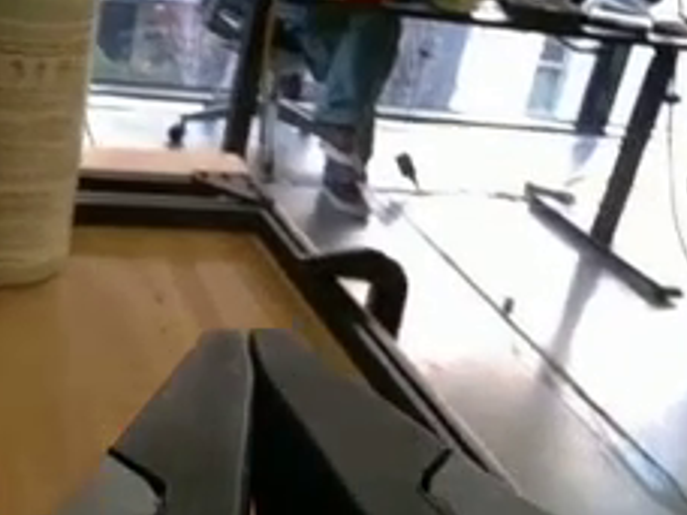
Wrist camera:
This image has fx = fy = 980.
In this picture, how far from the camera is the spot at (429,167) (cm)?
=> Its depth is about 386.4 cm.
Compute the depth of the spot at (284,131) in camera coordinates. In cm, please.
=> Maybe 348.1 cm.
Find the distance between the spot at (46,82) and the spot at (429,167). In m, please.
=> 3.330 m or so.
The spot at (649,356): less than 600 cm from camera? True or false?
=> true
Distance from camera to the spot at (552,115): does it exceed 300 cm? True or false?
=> true
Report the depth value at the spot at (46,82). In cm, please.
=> The depth is 57.9 cm.
